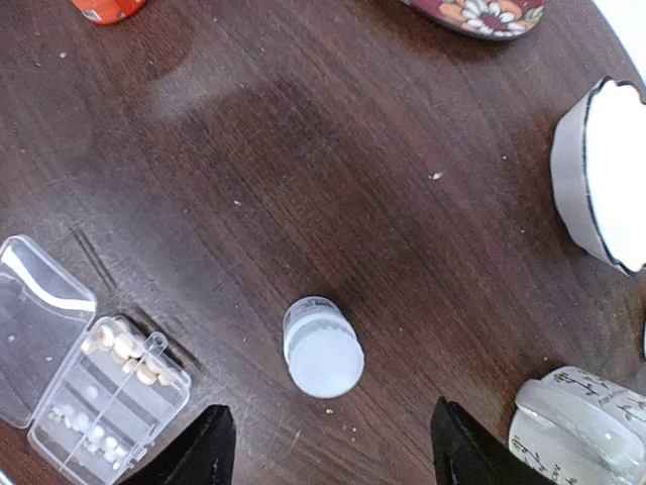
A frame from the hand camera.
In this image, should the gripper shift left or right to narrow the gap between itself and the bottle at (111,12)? left
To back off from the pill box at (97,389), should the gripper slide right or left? right
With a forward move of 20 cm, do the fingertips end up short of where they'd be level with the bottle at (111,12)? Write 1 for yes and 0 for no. 0
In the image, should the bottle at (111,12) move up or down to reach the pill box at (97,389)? down
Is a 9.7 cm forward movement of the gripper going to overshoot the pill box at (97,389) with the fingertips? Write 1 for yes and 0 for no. 1
